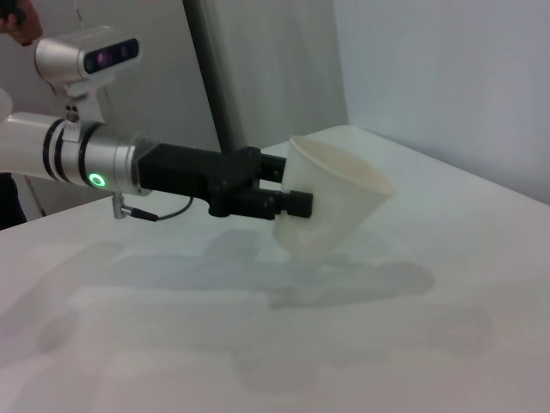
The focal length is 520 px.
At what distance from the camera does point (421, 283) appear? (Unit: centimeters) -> 46.8
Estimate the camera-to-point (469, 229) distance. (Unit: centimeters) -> 53.6
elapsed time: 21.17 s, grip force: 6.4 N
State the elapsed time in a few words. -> 21.17 s
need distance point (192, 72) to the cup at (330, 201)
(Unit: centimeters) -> 162.9
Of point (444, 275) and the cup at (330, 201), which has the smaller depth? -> cup at (330, 201)
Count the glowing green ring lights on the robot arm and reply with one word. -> One
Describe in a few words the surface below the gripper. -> a plain white tabletop
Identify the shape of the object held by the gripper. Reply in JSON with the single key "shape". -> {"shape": "tapered cylinder"}
